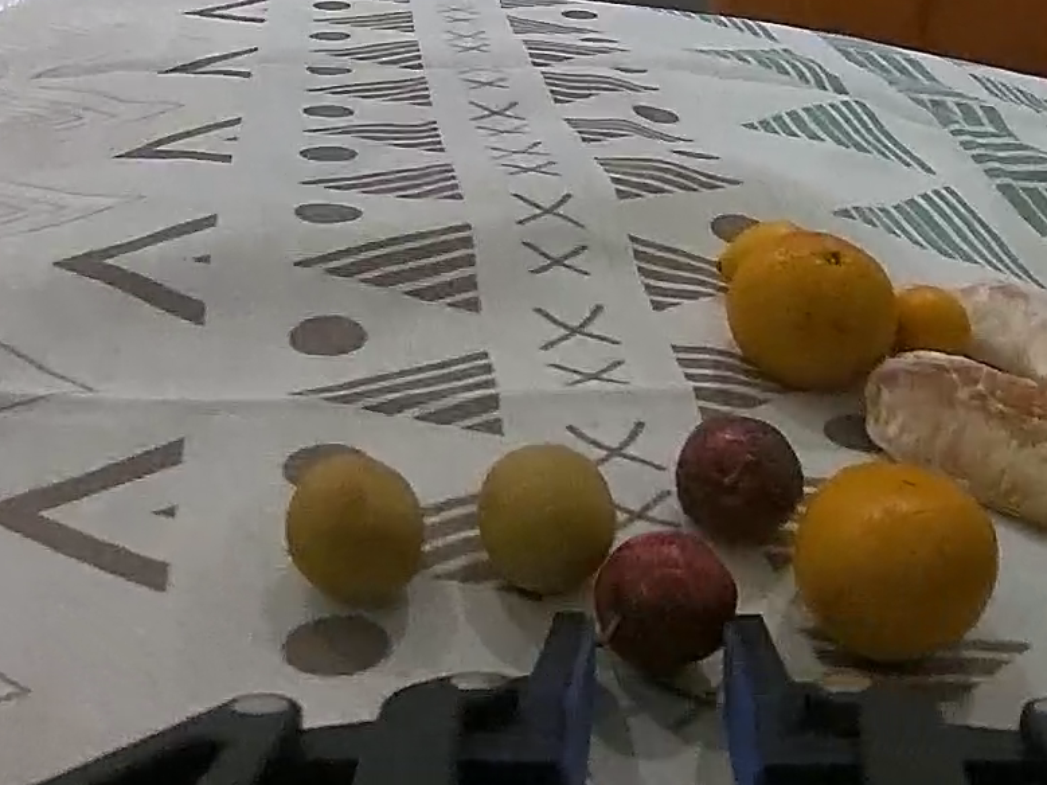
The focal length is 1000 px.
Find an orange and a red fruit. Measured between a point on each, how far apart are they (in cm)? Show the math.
Orange: at (893, 550), depth ~ 17.1 cm
Red fruit: at (661, 593), depth ~ 15.9 cm
Difference across the image ~ 4.1 cm
Depth difference = 17.1 - 15.9 = 1.2 cm
Distance = sqrt(difference across the image**2 + depth difference**2) = sqrt(4.1**2 + 1.2**2) = 4.3 cm
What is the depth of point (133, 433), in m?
0.19
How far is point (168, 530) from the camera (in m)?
0.18
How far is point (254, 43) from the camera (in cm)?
39.0
